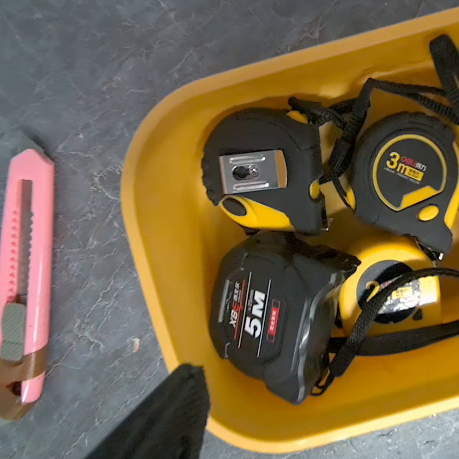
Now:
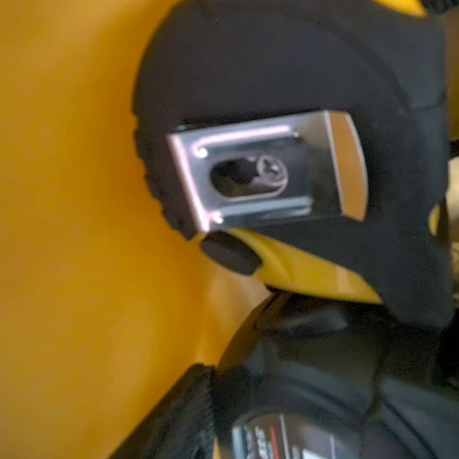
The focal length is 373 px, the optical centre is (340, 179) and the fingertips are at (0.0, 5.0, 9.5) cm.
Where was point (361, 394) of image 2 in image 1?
[283, 261]
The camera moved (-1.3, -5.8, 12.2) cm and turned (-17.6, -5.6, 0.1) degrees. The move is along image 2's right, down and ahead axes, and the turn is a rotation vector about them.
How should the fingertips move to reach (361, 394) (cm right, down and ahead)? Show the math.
In image 1: (283, 261)
Lens distortion: small
Without the rotation = (283, 261) rotated by (17.6, 5.6, -0.1) degrees = (321, 145)
Disparity in y = 145 − 394 = -249 px
Pixels from centre = 145 − 179 = -34 px
Depth = (focal length × move down − pixels from centre × move ahead) / disparity = (373 × (-5.8) − (-34) × 12.2) / (-249) = (-2163.4 − (-414.8)) / (-249) = -1748.6 / (-249) = 7.0 cm
Right of the camera ≈ 0.4 cm
Down from the camera ≈ 3.8 cm
Offset = (right, down, depth) − fingertips = (0.4, 3.8, 7.0) − (0.0, 5.0, 9.5) = (0.4, -1.2, -2.5) cm
Between the fingers? no
